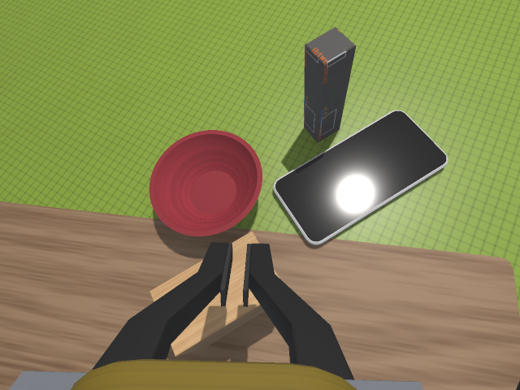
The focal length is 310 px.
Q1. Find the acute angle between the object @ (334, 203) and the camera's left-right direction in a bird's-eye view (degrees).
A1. ~30°.

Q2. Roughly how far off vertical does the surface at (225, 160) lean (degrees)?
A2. ~44°.

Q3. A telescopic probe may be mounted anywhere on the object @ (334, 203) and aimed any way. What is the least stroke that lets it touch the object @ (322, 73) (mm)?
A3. ~14 mm.

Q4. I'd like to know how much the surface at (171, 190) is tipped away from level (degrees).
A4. ~49°.

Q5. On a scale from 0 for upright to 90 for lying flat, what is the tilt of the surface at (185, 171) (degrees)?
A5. ~43°.

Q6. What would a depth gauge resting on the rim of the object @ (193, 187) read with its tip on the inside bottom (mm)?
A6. ~28 mm.

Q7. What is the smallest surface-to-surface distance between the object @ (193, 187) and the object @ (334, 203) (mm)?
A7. ~19 mm.

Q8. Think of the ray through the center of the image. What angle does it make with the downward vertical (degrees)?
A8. ~23°.

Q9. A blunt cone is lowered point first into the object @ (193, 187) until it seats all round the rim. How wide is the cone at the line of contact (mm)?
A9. ~92 mm.

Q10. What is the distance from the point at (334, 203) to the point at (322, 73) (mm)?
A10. ~109 mm.

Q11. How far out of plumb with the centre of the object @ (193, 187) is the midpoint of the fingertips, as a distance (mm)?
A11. ~95 mm.

